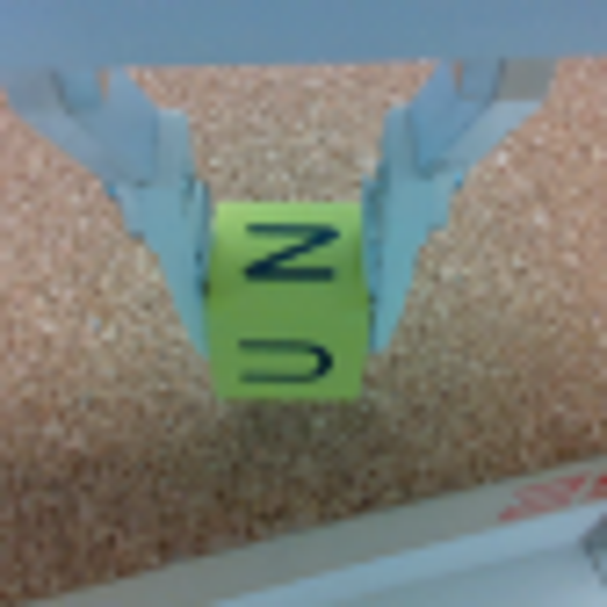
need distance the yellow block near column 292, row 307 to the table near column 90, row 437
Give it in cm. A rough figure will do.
Approximately 8 centimetres.
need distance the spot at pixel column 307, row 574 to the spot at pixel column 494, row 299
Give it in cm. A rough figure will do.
Approximately 11 centimetres.
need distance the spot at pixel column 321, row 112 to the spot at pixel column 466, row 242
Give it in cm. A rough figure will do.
Approximately 8 centimetres.
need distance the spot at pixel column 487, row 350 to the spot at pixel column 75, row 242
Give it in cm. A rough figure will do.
Approximately 14 centimetres.
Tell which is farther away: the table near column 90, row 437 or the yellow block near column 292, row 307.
The table.
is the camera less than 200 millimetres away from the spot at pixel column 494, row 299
No.
